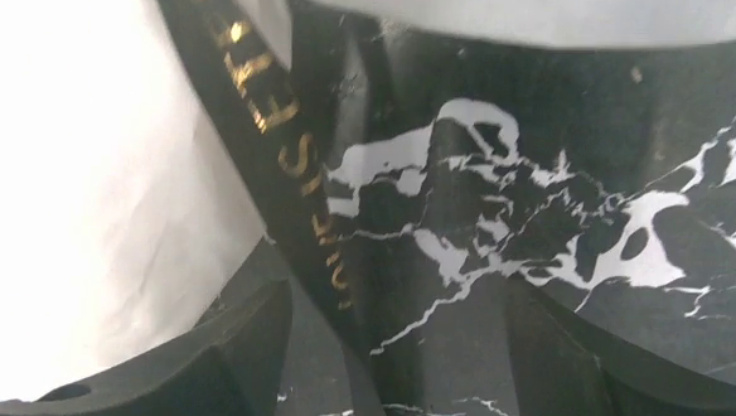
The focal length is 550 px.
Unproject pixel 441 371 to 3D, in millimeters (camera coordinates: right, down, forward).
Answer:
(24, 52, 172)

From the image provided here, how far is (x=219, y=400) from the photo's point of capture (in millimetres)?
93

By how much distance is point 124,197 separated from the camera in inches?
6.85

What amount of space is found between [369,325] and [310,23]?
0.091 m

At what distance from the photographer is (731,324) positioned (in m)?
0.136

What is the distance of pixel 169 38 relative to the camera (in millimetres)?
144

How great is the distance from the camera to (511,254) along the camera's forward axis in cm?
14.6

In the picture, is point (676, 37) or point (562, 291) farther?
point (562, 291)

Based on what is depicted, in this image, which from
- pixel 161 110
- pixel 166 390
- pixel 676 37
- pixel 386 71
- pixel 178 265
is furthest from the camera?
pixel 178 265

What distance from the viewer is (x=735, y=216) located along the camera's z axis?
12.4 centimetres

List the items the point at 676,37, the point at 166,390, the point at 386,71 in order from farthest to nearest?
the point at 386,71
the point at 676,37
the point at 166,390

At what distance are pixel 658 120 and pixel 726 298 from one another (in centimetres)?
5.2

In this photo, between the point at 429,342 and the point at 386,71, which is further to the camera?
the point at 429,342

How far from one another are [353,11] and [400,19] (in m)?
0.011

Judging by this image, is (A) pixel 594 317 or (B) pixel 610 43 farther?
(A) pixel 594 317

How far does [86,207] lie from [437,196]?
11.4 cm

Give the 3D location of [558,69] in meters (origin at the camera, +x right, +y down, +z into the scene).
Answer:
(0.043, -0.031, 0.121)

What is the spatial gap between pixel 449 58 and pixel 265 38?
45mm

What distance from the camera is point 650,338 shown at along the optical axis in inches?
5.69

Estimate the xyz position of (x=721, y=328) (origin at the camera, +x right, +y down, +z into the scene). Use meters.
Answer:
(0.094, 0.032, 0.137)

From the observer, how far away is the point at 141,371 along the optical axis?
0.086 m

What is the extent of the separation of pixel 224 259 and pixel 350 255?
0.137 feet

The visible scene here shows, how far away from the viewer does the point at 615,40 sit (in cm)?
11.5
